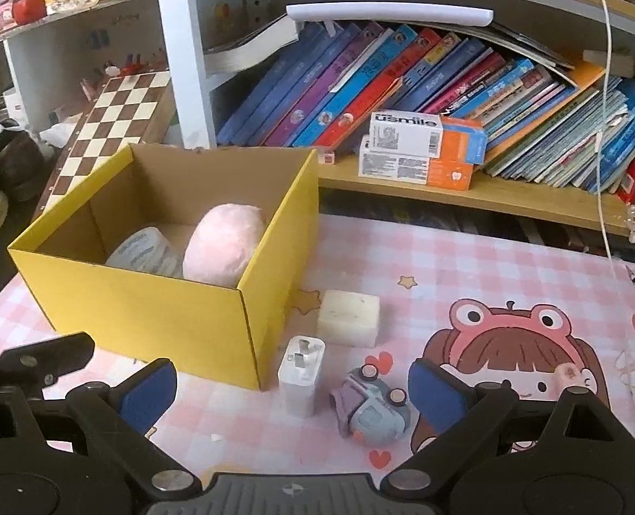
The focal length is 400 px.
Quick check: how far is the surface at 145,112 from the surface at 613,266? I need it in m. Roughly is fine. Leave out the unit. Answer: 0.66
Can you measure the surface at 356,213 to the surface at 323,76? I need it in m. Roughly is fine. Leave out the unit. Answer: 0.19
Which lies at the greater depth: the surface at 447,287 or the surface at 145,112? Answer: surface at 145,112
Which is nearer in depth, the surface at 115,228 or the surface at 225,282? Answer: surface at 225,282
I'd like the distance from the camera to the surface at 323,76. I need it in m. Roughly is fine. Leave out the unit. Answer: 0.49
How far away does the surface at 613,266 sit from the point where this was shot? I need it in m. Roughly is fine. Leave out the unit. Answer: 0.43
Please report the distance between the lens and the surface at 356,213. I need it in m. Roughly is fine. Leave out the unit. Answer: 0.55
